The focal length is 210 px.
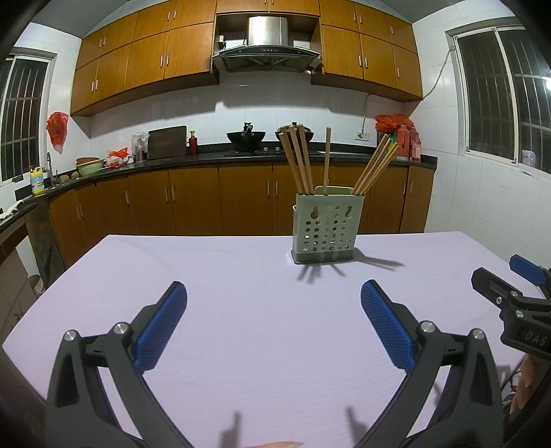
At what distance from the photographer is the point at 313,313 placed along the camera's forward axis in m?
0.298

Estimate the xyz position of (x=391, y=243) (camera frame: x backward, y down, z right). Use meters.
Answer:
(-0.506, 0.050, 0.312)

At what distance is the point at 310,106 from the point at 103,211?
218.3cm

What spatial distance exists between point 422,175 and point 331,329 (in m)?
1.949

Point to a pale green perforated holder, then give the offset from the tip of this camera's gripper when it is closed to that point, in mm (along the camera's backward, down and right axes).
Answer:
(325, 227), offset (-271, -30, 98)

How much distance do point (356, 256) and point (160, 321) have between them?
447 mm

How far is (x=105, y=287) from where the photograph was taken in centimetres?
31.0

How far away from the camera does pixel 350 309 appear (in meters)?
0.300

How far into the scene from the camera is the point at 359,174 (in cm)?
154.0

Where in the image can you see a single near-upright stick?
(326,158)

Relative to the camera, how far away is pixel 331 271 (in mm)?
402

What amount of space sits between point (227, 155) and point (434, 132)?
196.5 centimetres

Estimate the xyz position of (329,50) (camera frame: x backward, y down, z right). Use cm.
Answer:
(-130.9, -149.7, 46.8)

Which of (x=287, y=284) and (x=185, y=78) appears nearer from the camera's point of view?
(x=287, y=284)

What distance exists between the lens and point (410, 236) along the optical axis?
54.9 centimetres

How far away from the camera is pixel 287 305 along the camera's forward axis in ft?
1.032

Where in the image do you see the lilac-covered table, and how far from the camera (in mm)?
(241,310), 303 mm

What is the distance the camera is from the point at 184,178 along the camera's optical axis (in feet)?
4.653

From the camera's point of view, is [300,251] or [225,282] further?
[300,251]

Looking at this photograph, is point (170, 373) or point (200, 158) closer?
point (170, 373)
